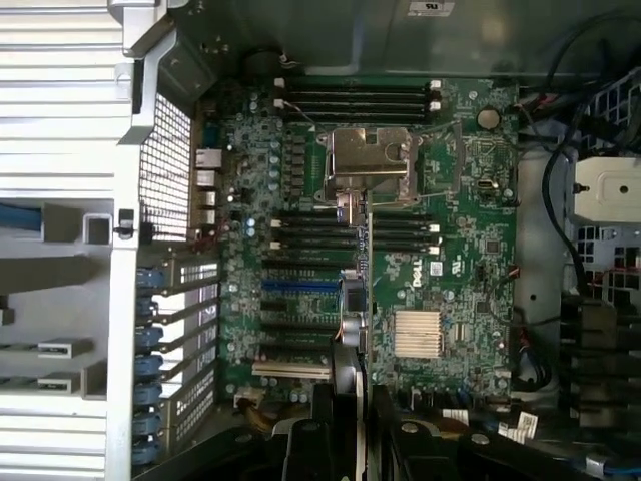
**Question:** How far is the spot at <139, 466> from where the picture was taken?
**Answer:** roughly 25.9 centimetres

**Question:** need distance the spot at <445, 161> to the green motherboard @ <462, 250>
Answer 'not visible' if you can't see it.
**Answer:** roughly 8.7 centimetres

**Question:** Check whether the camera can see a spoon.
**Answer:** no

